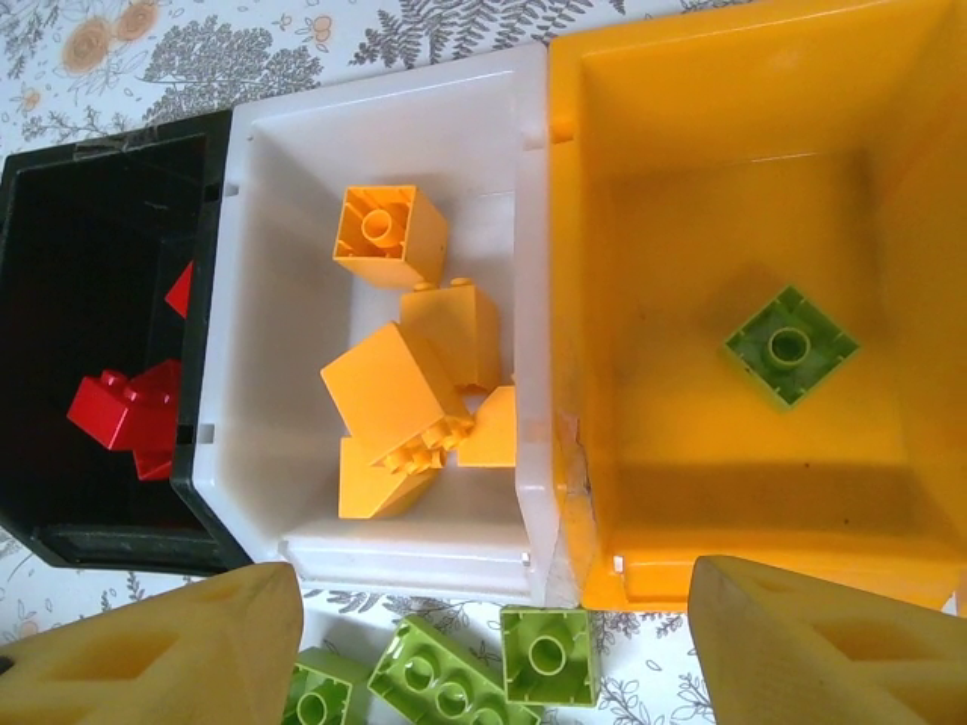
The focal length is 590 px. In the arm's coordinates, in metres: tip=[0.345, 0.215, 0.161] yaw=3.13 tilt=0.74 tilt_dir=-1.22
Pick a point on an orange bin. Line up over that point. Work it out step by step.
Orange bin: pixel (680, 272)
Where the gripper would land: (583, 549)
Error right in the picture ≈ 0.035 m
Error up in the picture ≈ 0.101 m
Picture right, in the arm's axes = (cos(yaw), sin(yaw)) = (cos(3.13), sin(3.13)) = (-1.000, 0.012)
Picture up, in the arm's axes = (-sin(yaw), cos(yaw)) = (-0.012, -1.000)
Move = error right × picture right + error up × picture up = 0.035 × (-1.000, 0.012) + 0.101 × (-0.012, -1.000) = (-0.036, -0.101) m
Target = tip + move = (0.345, 0.215) + (-0.036, -0.101) = (0.309, 0.114) m
Distance to move = √((-0.036)² + (-0.101)²) = 0.107 m
Already lined up (within 0.02 m)? 0.107 ≥ 0.02, so no
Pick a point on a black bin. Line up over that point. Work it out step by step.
Black bin: pixel (76, 257)
Where the gripper would land: (583, 549)
Error right in the picture ≈ -0.233 m
Error up in the picture ≈ 0.130 m
Picture right, in the arm's axes = (cos(yaw), sin(yaw)) = (cos(3.13), sin(3.13)) = (-1.000, 0.012)
Picture up, in the arm's axes = (-sin(yaw), cos(yaw)) = (-0.012, -1.000)
Move = error right × picture right + error up × picture up = -0.233 × (-1.000, 0.012) + 0.130 × (-0.012, -1.000) = (0.231, -0.133) m
Target = tip + move = (0.345, 0.215) + (0.231, -0.133) = (0.576, 0.082) m
Distance to move = √(0.231² + (-0.133)²) = 0.267 m
Already lined up (within 0.02 m)? 0.267 ≥ 0.02, so no
